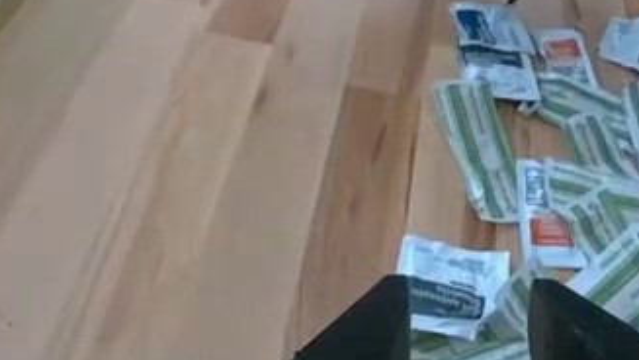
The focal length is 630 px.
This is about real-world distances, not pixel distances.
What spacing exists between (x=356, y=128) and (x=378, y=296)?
24.4 cm

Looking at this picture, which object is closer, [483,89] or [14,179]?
[14,179]

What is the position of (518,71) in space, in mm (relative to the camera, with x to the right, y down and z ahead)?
(119, -65, 367)

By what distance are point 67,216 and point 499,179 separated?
0.20 m

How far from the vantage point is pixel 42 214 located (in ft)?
0.96

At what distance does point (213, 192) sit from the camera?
0.30 m

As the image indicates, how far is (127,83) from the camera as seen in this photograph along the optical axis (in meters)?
0.34

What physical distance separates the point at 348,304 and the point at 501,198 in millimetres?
98

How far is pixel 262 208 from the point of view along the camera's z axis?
301 millimetres

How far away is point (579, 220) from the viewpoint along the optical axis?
11.93 inches

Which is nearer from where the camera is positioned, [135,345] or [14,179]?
[135,345]

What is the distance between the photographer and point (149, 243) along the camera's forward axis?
0.28 m

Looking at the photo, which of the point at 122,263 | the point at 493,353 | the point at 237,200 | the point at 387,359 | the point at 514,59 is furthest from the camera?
the point at 514,59

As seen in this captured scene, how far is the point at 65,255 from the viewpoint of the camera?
0.919ft

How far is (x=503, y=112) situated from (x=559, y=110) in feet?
0.12

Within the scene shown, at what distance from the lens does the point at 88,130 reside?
1.057 ft

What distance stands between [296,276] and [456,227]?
8.0cm

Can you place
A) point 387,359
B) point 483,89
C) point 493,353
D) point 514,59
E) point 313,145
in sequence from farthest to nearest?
1. point 514,59
2. point 483,89
3. point 313,145
4. point 493,353
5. point 387,359

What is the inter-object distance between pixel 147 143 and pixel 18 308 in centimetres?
9.3

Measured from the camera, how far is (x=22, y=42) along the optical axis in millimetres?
355

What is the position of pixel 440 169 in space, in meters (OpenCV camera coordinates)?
(0.063, -0.006, 0.322)

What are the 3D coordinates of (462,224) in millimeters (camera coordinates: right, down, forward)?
(70, 21, 301)

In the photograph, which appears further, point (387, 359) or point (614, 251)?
point (614, 251)
